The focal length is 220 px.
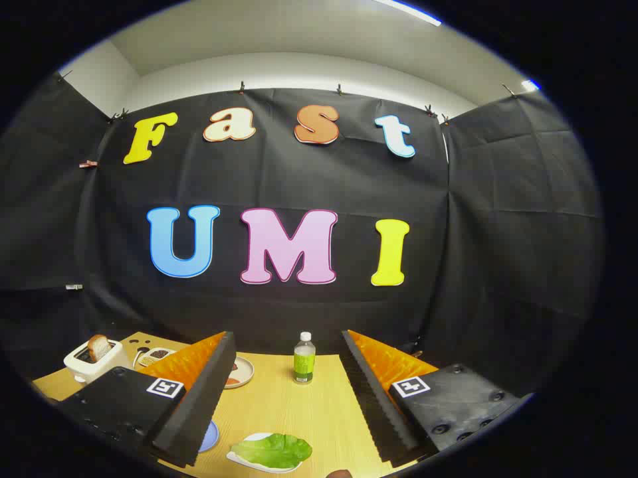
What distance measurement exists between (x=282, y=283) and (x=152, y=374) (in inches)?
28.30

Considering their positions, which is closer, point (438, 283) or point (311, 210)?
point (311, 210)

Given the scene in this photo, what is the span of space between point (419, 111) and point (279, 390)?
1.51 metres

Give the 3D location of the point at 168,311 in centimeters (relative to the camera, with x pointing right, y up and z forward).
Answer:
(-62.9, -34.9, 71.2)

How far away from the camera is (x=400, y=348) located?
84.3 centimetres

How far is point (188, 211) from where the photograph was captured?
72.7 cm

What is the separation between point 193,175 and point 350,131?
68.7 centimetres

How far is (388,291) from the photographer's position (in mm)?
829

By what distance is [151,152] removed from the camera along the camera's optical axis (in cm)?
69.3

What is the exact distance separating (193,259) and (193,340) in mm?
413

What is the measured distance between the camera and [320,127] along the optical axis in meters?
0.81

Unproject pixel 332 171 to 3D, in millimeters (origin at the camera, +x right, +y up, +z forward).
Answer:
(58, 299, 807)

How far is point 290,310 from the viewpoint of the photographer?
2.525 feet

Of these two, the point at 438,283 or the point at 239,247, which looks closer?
the point at 239,247

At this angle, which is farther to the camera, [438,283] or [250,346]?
[438,283]

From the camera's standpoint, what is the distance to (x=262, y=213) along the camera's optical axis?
2.491 ft

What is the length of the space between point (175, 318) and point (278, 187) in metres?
0.76

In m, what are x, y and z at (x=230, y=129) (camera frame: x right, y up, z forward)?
(-0.349, 0.532, 0.748)

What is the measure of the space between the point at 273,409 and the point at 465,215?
1086 millimetres

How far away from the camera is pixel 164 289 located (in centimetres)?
71.2

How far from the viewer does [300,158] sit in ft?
2.59
